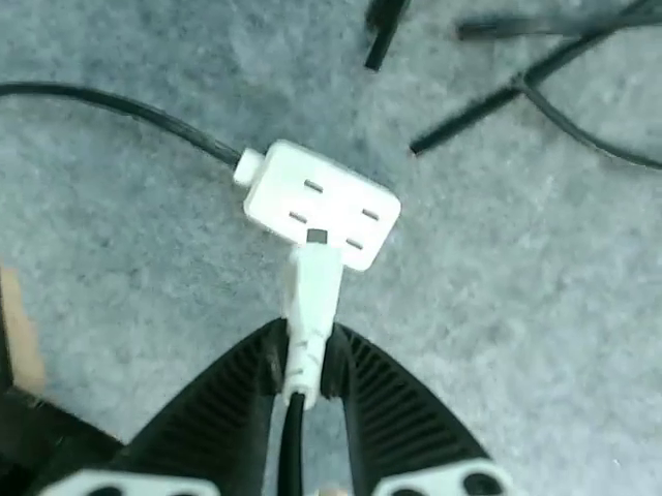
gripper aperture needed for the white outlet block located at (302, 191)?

1.2 in

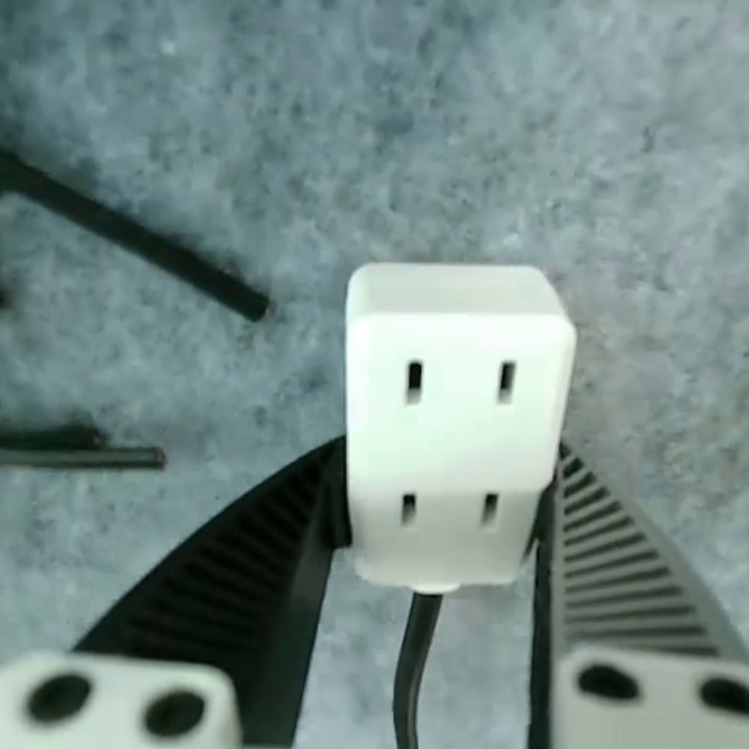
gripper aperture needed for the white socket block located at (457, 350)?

1.3 in

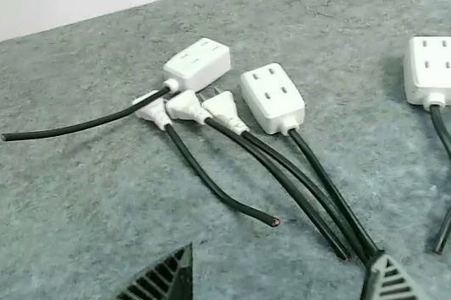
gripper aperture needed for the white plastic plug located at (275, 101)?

1.3 in

